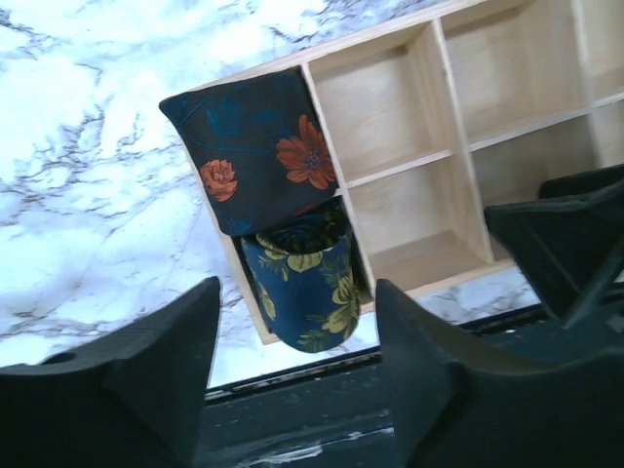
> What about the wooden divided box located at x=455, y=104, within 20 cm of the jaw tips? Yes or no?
yes
